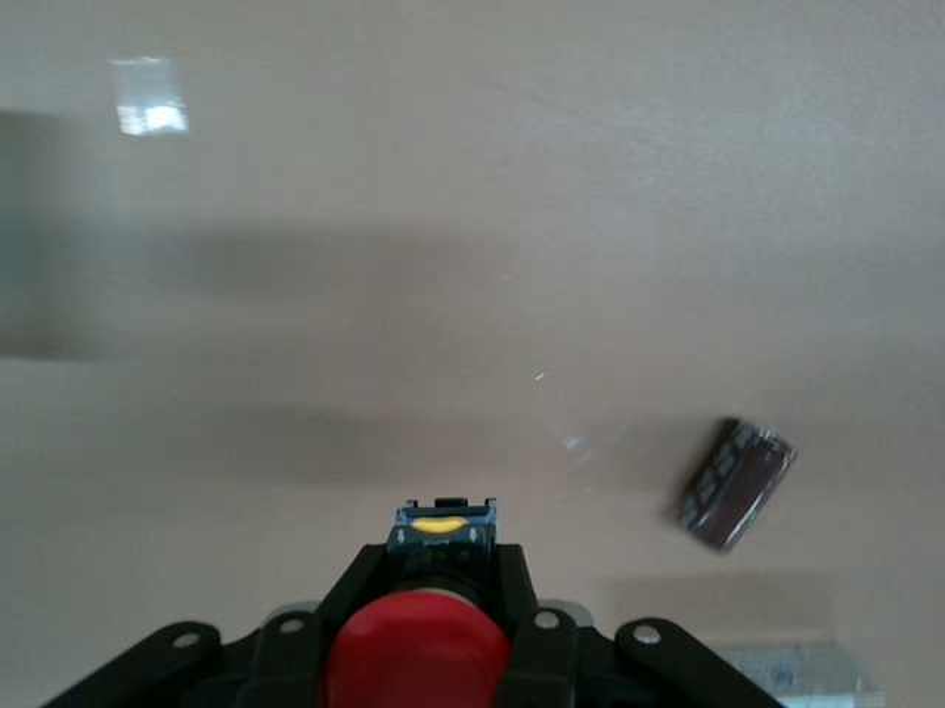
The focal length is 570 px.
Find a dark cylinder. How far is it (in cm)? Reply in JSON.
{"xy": [734, 484], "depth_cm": 27.3}
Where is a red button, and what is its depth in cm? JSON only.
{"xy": [418, 652], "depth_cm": 10.8}
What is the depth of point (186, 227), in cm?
25.7
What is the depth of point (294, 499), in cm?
29.5
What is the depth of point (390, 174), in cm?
25.1
